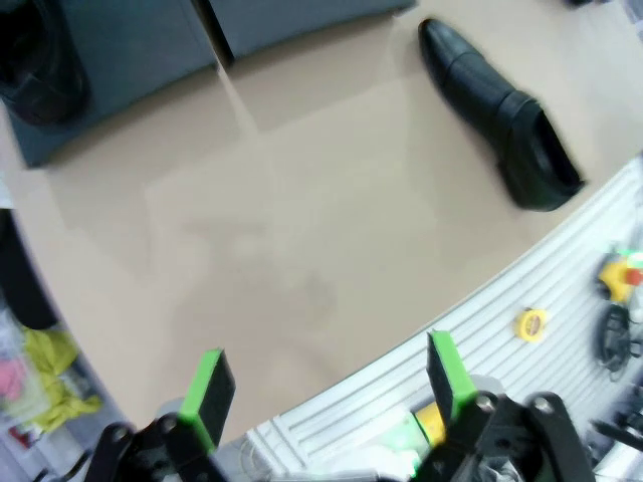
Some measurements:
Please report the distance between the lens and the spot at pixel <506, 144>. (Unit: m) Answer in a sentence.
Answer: The scene depth at the spot at pixel <506, 144> is 0.353 m.
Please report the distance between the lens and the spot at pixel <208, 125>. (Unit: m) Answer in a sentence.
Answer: The scene depth at the spot at pixel <208, 125> is 0.352 m.
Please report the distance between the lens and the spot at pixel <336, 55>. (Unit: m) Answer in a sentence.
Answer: The scene depth at the spot at pixel <336, 55> is 0.375 m.
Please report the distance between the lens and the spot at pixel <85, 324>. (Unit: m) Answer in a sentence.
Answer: The scene depth at the spot at pixel <85, 324> is 0.332 m.
